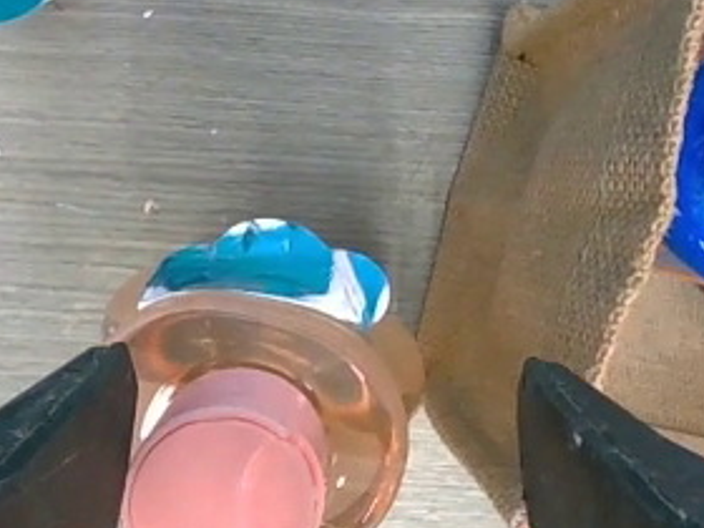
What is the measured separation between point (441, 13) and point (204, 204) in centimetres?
10.4

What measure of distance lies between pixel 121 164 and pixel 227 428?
211mm

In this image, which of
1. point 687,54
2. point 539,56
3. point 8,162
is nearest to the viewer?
point 687,54

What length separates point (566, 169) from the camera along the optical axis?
24.0 cm

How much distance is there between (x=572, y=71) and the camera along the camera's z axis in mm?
258

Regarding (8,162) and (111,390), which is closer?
(111,390)

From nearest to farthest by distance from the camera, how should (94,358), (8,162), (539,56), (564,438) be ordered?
(564,438)
(94,358)
(539,56)
(8,162)

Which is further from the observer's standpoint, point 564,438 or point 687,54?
point 687,54

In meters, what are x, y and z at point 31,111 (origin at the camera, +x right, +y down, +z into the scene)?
(-0.110, -0.052, 0.336)

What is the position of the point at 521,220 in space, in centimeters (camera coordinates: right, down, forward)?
(4.6, -1.2, 26.8)

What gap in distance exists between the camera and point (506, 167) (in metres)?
0.299

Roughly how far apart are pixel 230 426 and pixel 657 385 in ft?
0.784

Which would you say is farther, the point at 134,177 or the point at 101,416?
the point at 134,177

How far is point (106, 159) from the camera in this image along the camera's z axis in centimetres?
33.8

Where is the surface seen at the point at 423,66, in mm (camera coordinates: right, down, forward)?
(25, -68, 339)

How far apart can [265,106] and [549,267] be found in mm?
140

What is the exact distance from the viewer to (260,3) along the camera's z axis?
33.6 centimetres

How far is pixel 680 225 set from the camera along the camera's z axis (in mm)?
209

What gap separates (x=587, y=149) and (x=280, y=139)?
13.7 cm

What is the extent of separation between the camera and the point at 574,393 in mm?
127

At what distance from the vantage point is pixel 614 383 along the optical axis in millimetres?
346

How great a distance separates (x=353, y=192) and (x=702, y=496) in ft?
0.839

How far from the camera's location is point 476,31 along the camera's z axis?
339mm
